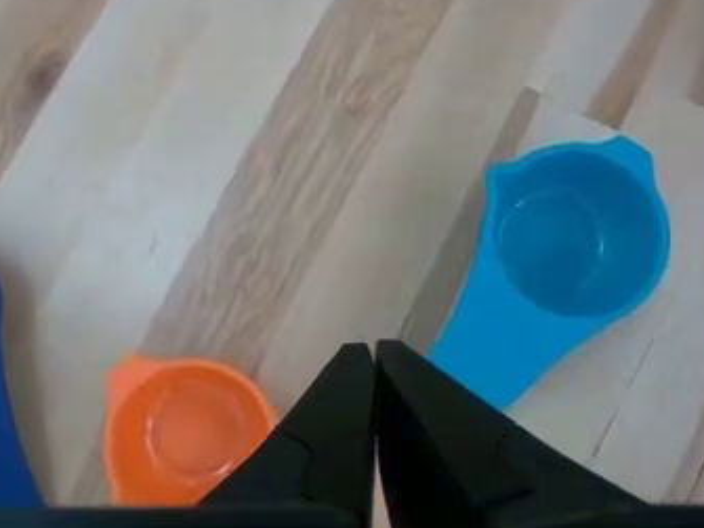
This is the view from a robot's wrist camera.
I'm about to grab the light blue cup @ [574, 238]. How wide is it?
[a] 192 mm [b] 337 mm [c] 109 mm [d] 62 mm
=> d
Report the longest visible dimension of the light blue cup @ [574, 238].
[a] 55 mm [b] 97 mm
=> b
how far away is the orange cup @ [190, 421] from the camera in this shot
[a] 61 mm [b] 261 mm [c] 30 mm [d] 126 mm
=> b
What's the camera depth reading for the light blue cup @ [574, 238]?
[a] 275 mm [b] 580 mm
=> a
